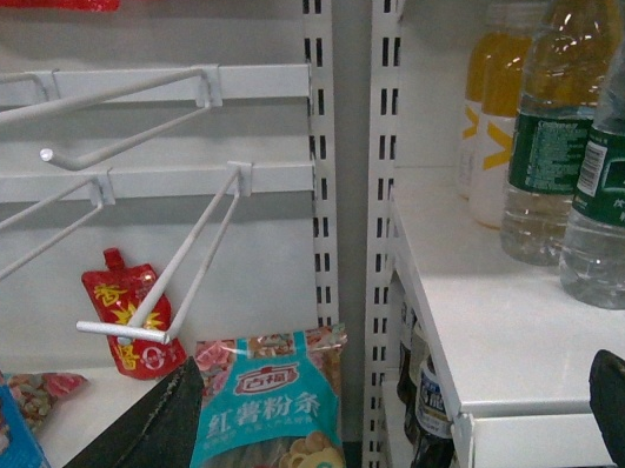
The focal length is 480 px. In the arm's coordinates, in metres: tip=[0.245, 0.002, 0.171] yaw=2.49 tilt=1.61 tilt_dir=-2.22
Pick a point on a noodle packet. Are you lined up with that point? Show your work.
Noodle packet: at (271, 454)
Going straight down, the gripper lands: below the image
Gap right in the image ~ -0.086 m
Gap up in the image ~ 0.246 m
Image right, in the arm's axes = (cos(yaw), sin(yaw)) = (cos(2.49), sin(2.49)) = (-0.795, 0.606)
Image up, in the arm's axes = (-sin(yaw), cos(yaw)) = (-0.606, -0.795)
Move = gap right * image right + gap up * image up = -0.086 * (-0.795, 0.606) + 0.246 * (-0.606, -0.795) = (-0.081, -0.248) m
Goal = tip + move = (0.245, 0.002) + (-0.081, -0.248) = (0.164, -0.246) m
Distance to move = sqrt((-0.081)**2 + (-0.248)**2) = 0.261 m
Lined up (within 0.02 m)? 0.261 >= 0.02, so no
